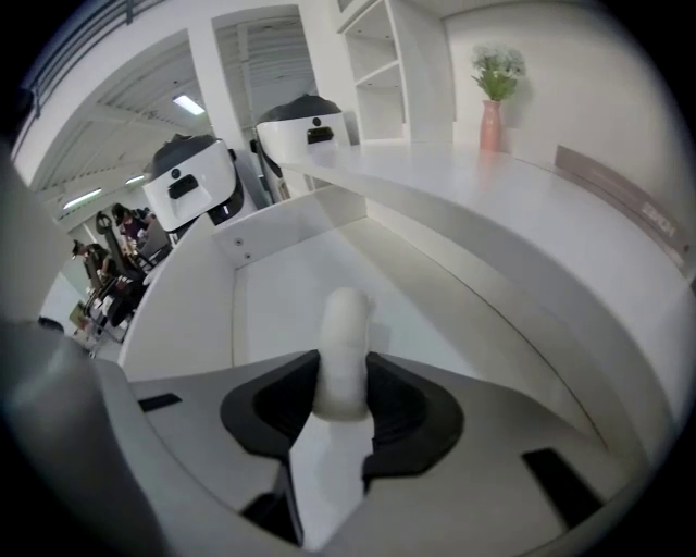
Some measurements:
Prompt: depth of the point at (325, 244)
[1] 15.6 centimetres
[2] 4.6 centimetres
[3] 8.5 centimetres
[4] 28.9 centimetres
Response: [4] 28.9 centimetres

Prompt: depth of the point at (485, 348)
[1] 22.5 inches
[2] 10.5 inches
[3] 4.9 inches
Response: [3] 4.9 inches

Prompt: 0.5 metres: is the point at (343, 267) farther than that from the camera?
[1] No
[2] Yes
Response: [1] No

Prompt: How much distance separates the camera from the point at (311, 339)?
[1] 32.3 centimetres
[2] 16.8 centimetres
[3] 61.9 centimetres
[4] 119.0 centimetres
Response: [2] 16.8 centimetres

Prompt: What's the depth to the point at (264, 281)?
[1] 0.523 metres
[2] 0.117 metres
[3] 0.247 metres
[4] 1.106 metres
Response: [3] 0.247 metres

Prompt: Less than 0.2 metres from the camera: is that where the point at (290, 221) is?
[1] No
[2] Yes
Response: [1] No

